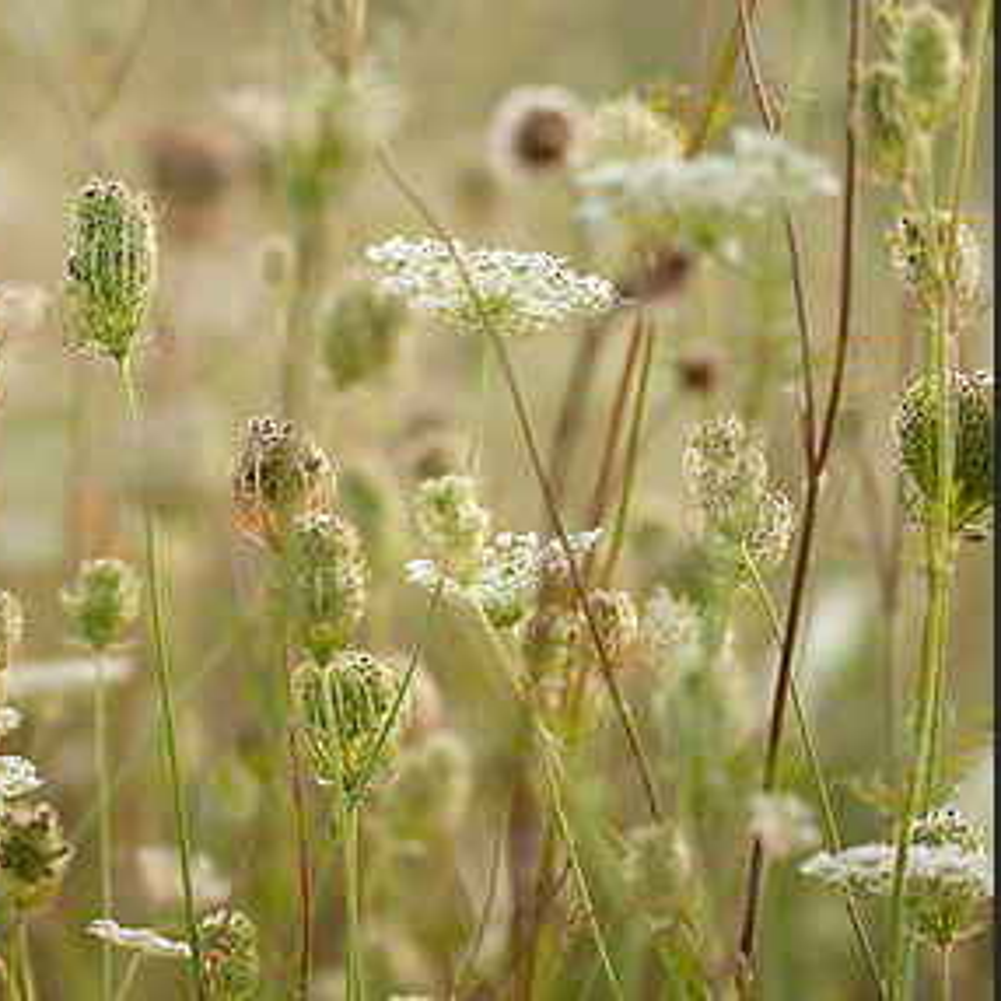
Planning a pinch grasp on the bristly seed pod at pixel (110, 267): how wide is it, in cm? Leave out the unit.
2.8
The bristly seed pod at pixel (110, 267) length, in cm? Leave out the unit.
5.2
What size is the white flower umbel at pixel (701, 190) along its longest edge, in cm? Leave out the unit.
7.1
